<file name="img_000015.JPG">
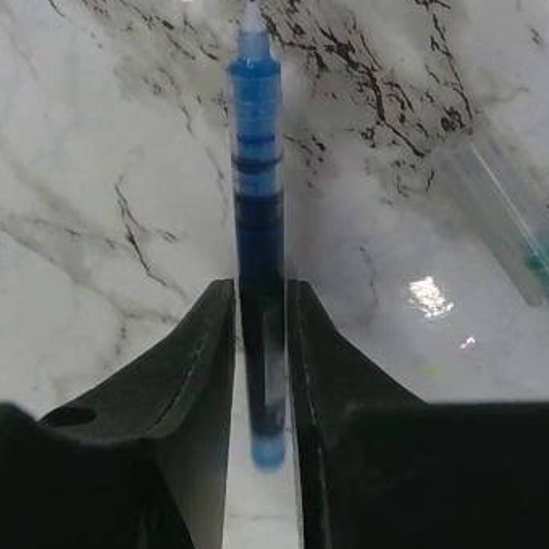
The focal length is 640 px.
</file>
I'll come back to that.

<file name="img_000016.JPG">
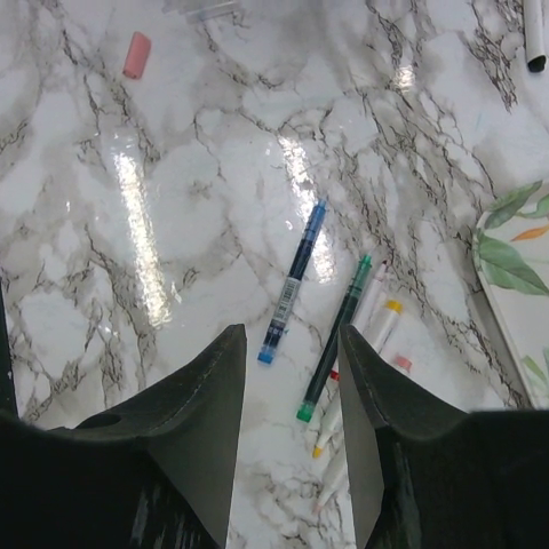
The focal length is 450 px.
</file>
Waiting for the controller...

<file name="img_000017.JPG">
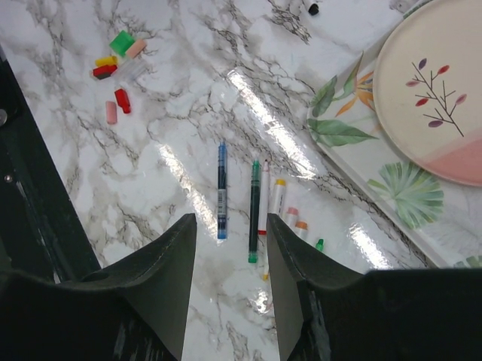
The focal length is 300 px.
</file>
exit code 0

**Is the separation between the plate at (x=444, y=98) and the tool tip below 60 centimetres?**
Yep

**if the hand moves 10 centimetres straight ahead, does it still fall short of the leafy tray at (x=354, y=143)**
Yep

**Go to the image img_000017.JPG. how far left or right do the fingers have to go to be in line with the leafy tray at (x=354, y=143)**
The side-to-side move that centers the gripper on the leafy tray at (x=354, y=143) is 13 centimetres right.

